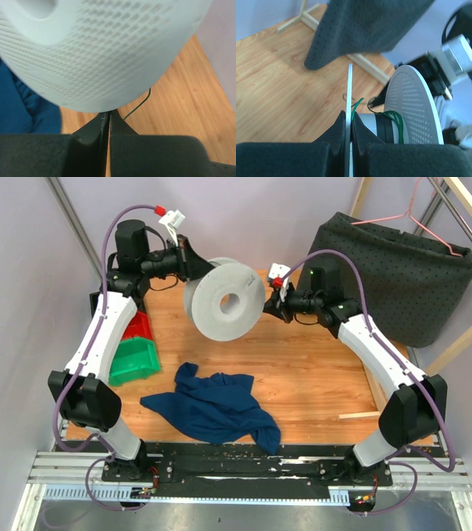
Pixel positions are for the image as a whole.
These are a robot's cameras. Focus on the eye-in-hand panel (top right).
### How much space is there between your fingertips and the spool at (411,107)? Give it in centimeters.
approx. 6.0cm

